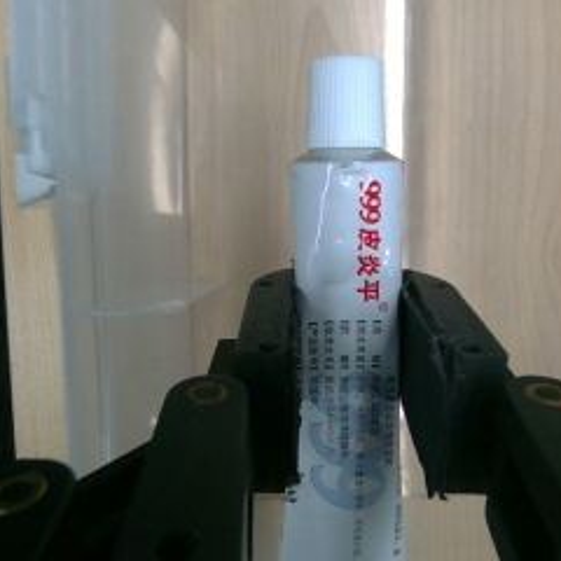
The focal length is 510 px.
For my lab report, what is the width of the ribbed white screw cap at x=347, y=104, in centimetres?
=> 1.4 centimetres
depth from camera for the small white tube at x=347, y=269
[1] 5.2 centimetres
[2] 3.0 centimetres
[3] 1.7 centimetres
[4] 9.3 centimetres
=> 4
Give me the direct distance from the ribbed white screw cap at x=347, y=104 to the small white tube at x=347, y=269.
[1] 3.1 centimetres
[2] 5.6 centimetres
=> 1
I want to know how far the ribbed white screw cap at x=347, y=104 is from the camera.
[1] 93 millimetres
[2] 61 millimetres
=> 1
